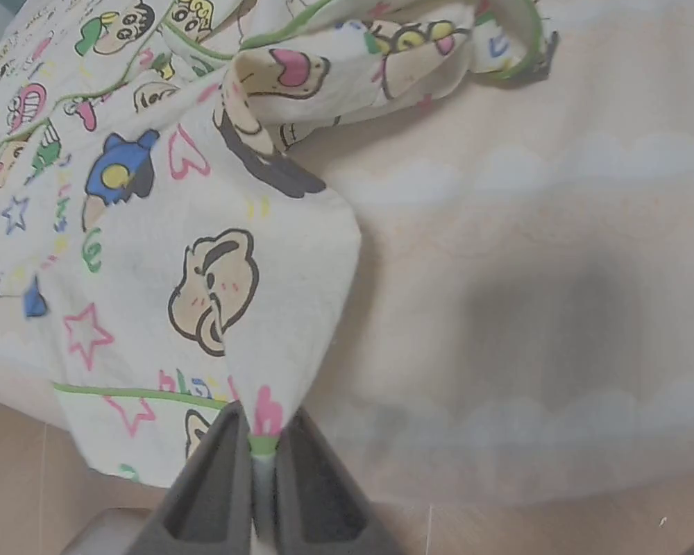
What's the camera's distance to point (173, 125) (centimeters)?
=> 11.4
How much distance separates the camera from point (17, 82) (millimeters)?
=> 235
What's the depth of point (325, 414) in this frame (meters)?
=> 0.109
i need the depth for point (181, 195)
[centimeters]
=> 10.9
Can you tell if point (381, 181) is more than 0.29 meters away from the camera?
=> no
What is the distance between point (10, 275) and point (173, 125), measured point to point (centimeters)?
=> 14.3
